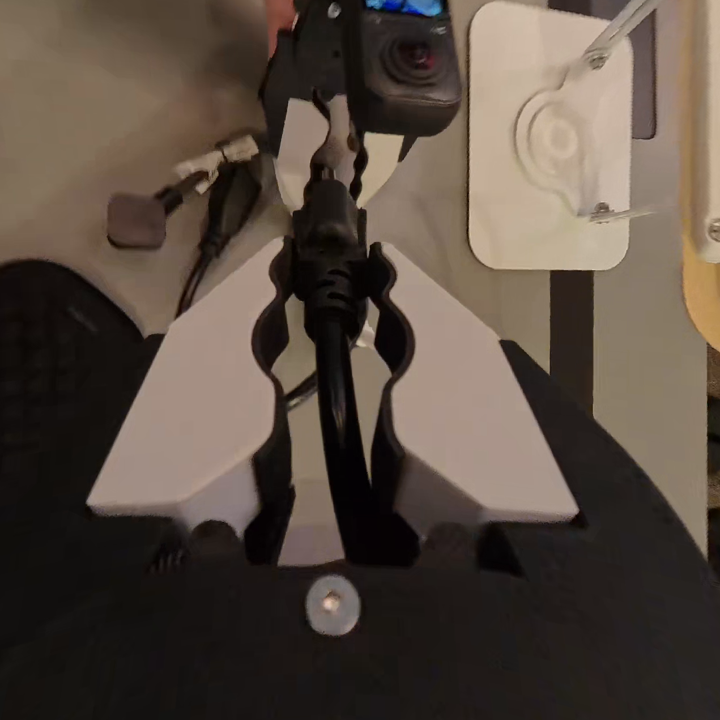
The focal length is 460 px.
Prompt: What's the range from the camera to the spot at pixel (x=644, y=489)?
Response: 7.3 cm.

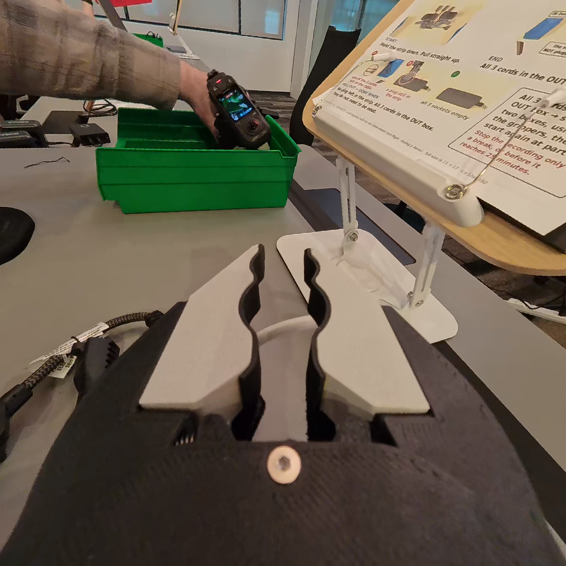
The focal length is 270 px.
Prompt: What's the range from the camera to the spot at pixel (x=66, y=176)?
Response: 48.9 cm.

